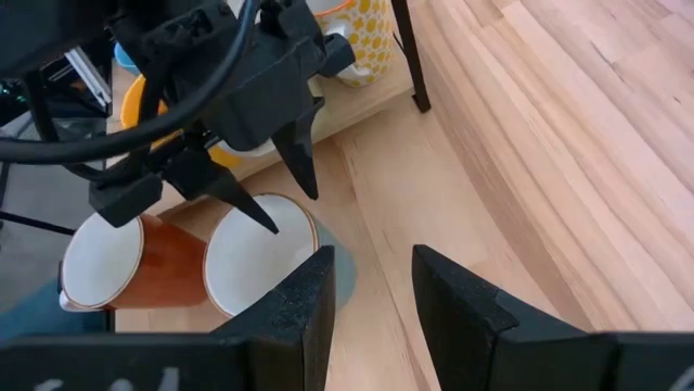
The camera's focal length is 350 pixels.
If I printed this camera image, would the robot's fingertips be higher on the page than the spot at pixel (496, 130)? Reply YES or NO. NO
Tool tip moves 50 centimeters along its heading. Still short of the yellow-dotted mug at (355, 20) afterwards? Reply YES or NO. NO
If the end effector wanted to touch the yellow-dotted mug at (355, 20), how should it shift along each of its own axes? left 0.2 centimeters; up 9.0 centimeters; forward 21.8 centimeters
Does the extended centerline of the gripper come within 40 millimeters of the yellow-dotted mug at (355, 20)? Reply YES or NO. NO
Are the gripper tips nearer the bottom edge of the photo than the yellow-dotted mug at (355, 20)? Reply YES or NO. YES
